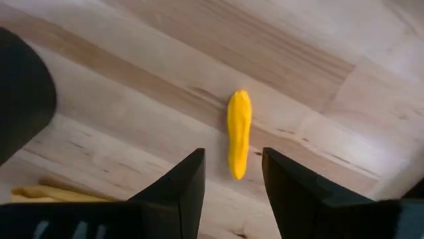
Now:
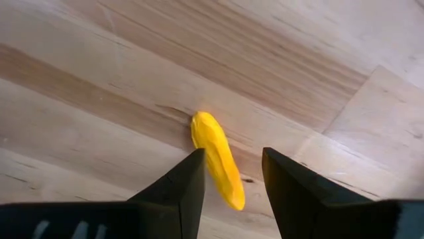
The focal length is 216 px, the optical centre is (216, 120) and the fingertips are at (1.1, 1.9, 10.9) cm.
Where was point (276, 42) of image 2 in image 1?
[280, 38]
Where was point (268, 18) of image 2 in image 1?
[272, 19]
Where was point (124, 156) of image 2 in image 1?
[162, 129]
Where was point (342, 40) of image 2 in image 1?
[329, 35]
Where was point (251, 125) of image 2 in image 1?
[262, 104]
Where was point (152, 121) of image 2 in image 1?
[186, 100]
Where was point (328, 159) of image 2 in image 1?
[326, 135]
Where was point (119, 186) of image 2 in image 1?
[156, 156]
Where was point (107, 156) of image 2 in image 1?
[149, 128]
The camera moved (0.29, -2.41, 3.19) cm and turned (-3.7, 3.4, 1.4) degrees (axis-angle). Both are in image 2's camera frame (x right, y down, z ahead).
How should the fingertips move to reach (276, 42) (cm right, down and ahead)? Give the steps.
In image 1: (280, 38)
Lens distortion: small
Corrected for the turn = (280, 38) rotated by (3.7, -3.4, -1.4) degrees = (266, 22)
Disparity in y = 22 − 42 = -20 px
Pixels from centre = 22 − 120 = -98 px
Depth = (focal length × move down − pixels from centre × move ahead) / disparity = (216 × (-2.41) − (-98) × 3.19) / (-20) = (-520.56 − (-312.62)) / (-20) = -207.94 / (-20) = 10.4 cm
Right of the camera = (x − centre x) × depth / focal length = (276 − 216) × 10.4 / 216 = 2.9 cm
Down from the camera = (y − centre y) × depth / focal length = (42 − 120) × 10.4 / 216 = -3.8 cm
From the fingertips = (right, down, depth) − fingertips = (2.9, -3.8, 10.4) − (1.1, 1.9, 10.9) = (1.8, -5.7, -0.5) cm
Between the fingers? no
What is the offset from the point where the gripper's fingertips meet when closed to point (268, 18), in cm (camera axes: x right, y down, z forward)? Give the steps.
In image 1: (272, 19)
Lens distortion: small
Corrected for the turn = (272, 19) rotated by (3.7, -3.4, -1.4) degrees = (257, 2)
Disparity in y = 2 − 18 = -16 px
Pixels from centre = 2 − 120 = -118 px
Depth = (focal length × move down − pixels from centre × move ahead) / disparity = (216 × (-2.41) − (-118) × 3.19) / (-16) = (-520.56 − (-376.42)) / (-16) = -144.14 / (-16) = 9.0 cm
Right of the camera = (x − centre x) × depth / focal length = (268 − 216) × 9.0 / 216 = 2.2 cm
Down from the camera = (y − centre y) × depth / focal length = (18 − 120) × 9.0 / 216 = -4.2 cm
From the fingertips = (right, down, depth) − fingertips = (2.2, -4.2, 9.0) − (1.1, 1.9, 10.9) = (1.1, -6.1, -1.9) cm
Between the fingers? no
